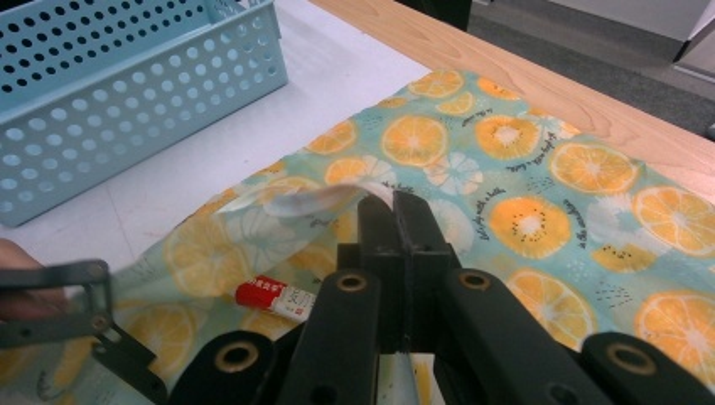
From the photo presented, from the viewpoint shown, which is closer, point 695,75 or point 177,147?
point 177,147

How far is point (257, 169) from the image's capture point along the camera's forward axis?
11.73 inches

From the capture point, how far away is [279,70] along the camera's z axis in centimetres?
34.7

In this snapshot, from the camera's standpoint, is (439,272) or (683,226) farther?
(683,226)

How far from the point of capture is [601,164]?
0.247m

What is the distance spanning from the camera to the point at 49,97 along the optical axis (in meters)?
0.403

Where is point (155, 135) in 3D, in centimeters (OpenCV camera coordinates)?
(-17.1, -5.6, 31.2)

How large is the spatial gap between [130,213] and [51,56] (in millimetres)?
246

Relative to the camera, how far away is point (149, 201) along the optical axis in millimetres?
292

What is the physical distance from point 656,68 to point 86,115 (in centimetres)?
158.8

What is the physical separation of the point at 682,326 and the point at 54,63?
0.576 meters

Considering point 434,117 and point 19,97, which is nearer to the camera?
point 434,117

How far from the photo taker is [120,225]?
0.920ft

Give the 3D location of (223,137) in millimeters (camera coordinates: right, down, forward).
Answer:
(-119, -58, 328)

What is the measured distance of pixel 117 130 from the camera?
28.9 cm

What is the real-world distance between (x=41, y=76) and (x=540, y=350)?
52.6 cm

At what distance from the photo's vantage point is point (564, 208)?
0.234 meters
